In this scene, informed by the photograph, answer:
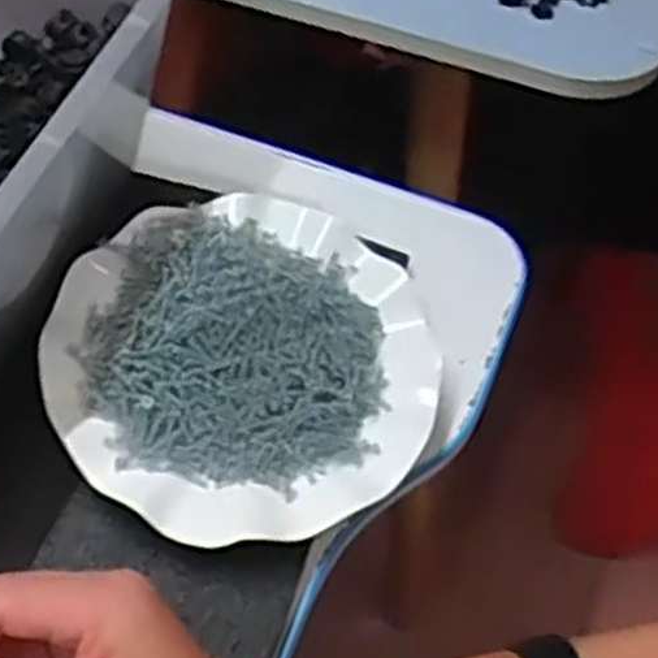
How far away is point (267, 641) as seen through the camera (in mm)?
444

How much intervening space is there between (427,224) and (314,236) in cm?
7.7

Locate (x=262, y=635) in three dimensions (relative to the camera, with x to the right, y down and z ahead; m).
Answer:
(-0.029, 0.133, 0.445)

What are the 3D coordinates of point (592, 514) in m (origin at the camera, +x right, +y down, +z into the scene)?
(0.280, 0.200, 1.135)

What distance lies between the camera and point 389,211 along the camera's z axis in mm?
585

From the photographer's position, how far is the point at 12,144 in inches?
18.66

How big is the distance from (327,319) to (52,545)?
16.6cm

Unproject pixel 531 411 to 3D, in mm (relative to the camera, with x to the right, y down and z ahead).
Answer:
(246, 103, 1301)

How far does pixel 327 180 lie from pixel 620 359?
2.431 feet

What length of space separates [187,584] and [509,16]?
36.4 cm

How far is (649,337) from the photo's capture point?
48.20 inches

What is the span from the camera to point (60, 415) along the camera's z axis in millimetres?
461

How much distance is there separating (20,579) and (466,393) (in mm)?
260

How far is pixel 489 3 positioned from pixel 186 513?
0.341 metres

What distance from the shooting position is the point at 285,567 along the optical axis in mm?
453

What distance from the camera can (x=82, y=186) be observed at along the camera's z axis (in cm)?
51.8

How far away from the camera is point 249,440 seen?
475 millimetres

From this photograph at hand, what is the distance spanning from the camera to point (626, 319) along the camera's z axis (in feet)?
3.981

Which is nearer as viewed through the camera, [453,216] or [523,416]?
[453,216]
